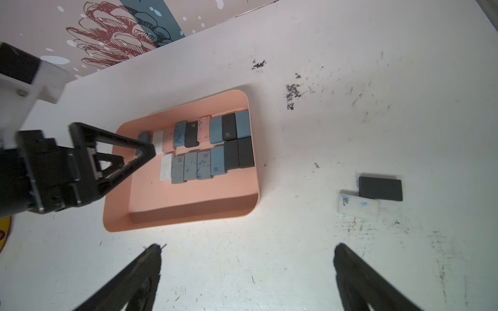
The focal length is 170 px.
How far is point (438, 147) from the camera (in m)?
0.22
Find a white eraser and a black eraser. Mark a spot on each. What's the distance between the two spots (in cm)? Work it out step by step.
White eraser: at (357, 206), depth ~ 22.3 cm
Black eraser: at (380, 188), depth ~ 22.2 cm
Offset across the image ~ 3.6 cm
Depth offset = 22.3 - 22.2 = 0.1 cm
Straight-line distance = sqrt(offset across the image**2 + depth offset**2) = sqrt(3.6**2 + 0.1**2) = 3.6 cm
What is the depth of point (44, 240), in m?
0.37
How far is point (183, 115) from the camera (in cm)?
33.0
